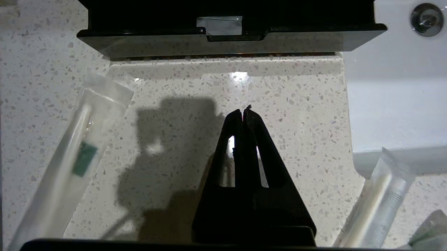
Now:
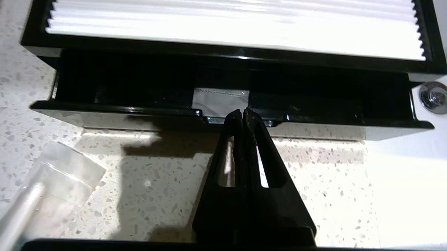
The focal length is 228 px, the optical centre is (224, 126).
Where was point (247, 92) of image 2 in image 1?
[240, 17]
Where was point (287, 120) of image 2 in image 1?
[271, 30]
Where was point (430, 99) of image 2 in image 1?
[421, 23]
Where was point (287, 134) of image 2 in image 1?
[275, 50]
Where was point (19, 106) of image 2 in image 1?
[55, 47]
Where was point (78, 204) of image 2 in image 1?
[117, 119]
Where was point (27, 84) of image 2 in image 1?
[57, 28]
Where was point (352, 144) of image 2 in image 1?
[331, 57]
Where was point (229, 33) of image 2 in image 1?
out of view
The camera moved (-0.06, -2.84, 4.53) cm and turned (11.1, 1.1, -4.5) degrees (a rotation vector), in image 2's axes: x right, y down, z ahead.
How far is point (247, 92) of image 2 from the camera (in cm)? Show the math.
Same point in image 1: (240, 17)
Lens distortion: small
Without the rotation = (240, 17) rotated by (-11.1, -1.1, 4.5) degrees = (241, 69)
Shift in y = 69 - 92 = -23 px
Pixels from centre = 69 - 126 = -57 px
Depth = (focal length * move down - pixels from centre * move ahead) / shift = (228 * (-2.84) - (-57) * 4.53) / (-23) = (-647.52 - (-258.21)) / (-23) = -389.31 / (-23) = 16.9 cm
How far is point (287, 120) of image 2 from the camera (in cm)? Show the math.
Same point in image 1: (271, 30)
Lens distortion: small
Without the rotation = (271, 30) rotated by (-11.1, -1.1, 4.5) degrees = (269, 82)
Shift in y = 82 - 120 = -38 px
Pixels from centre = 82 - 126 = -44 px
Depth = (focal length * move down - pixels from centre * move ahead) / shift = (228 * (-2.84) - (-44) * 4.53) / (-38) = (-647.52 - (-199.32)) / (-38) = -448.2 / (-38) = 11.8 cm
